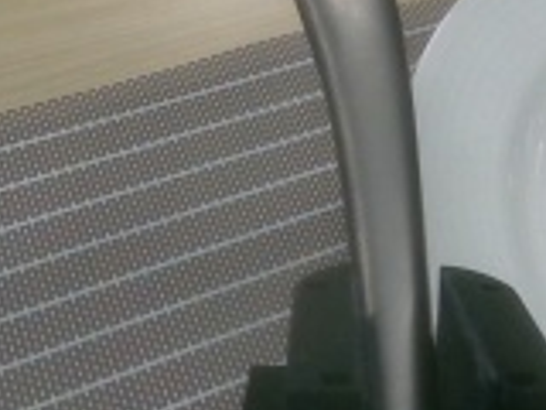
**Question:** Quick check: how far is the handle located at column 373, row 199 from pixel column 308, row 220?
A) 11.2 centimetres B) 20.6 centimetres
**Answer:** A

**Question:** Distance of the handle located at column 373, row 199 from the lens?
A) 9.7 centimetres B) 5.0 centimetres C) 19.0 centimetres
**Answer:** A

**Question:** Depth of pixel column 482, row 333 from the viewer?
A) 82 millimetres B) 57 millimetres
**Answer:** A

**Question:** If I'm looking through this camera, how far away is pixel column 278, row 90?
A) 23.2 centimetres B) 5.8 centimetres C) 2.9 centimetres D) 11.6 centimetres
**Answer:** A

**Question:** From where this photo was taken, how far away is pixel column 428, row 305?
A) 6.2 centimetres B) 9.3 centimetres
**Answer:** B

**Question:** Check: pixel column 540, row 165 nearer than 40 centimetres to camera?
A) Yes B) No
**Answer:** A

